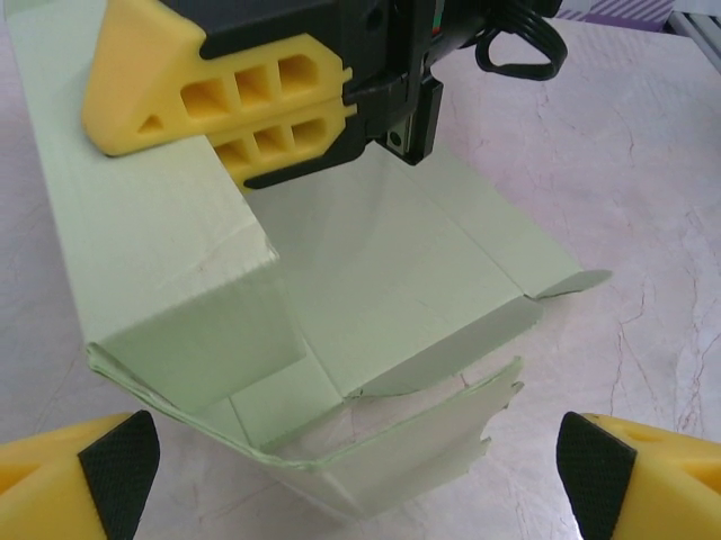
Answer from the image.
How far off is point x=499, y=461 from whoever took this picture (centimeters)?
16.7
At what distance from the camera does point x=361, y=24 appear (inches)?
4.3
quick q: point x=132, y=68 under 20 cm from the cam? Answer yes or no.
Yes
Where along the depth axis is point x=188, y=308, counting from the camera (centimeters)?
8.6
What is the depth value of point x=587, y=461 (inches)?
3.1
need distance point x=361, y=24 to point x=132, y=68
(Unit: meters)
0.055
